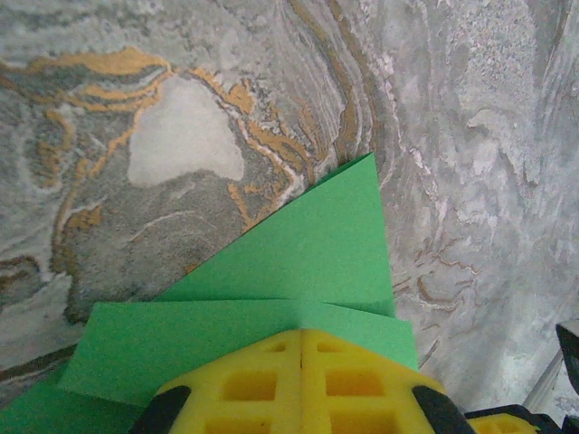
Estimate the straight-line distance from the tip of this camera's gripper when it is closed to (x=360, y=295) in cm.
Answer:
2.2

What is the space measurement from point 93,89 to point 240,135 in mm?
25

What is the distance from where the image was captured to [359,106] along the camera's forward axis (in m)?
0.087

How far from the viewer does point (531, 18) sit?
145 mm

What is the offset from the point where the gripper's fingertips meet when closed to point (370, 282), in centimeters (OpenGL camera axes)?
(2.0, 1.7, -0.5)

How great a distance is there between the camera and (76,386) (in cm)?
5.5

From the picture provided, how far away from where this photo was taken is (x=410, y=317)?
0.455 ft

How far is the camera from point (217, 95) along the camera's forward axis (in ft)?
0.202

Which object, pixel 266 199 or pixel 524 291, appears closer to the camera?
pixel 266 199

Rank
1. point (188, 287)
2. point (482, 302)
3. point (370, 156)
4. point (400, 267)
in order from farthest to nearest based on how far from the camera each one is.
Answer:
point (482, 302)
point (400, 267)
point (370, 156)
point (188, 287)

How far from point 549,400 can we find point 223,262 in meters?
0.721

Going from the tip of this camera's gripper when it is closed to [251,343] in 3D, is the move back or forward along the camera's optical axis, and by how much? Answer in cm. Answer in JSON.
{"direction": "back", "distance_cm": 2.0}

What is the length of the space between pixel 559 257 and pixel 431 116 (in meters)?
0.306

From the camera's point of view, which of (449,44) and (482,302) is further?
(482,302)

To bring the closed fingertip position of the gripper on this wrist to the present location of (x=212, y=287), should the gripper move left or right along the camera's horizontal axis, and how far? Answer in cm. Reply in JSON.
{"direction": "left", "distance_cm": 1.7}

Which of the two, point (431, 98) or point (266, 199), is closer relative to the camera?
point (266, 199)

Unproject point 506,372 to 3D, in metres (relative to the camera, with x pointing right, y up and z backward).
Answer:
(0.180, -0.132, -0.297)

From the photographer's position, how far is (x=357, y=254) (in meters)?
0.093

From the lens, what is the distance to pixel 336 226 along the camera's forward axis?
0.285 feet

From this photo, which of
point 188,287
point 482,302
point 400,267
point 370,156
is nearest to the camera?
point 188,287

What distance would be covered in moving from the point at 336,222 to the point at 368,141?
2.4cm

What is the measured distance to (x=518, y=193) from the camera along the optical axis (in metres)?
0.192

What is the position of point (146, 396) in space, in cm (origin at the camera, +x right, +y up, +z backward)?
(-2.5, -3.1, -6.0)

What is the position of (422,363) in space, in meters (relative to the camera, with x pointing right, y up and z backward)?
(0.059, -0.067, -0.161)

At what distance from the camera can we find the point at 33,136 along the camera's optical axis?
46 millimetres

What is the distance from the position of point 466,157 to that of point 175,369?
125mm

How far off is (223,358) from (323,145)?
0.052 meters
